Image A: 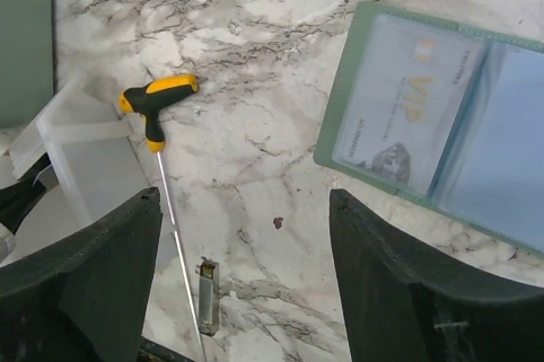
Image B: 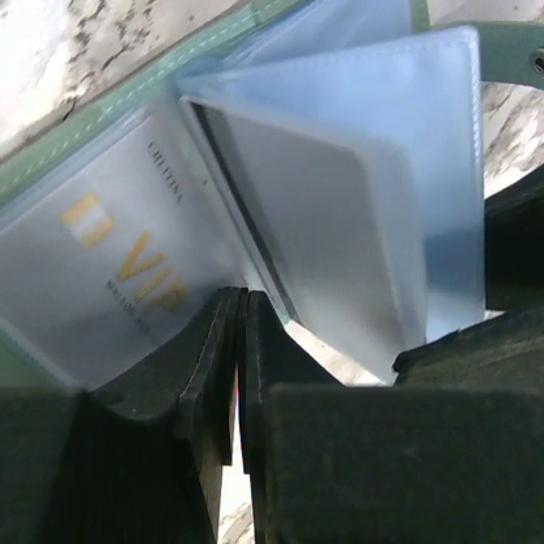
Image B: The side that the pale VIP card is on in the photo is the left.
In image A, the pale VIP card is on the right.
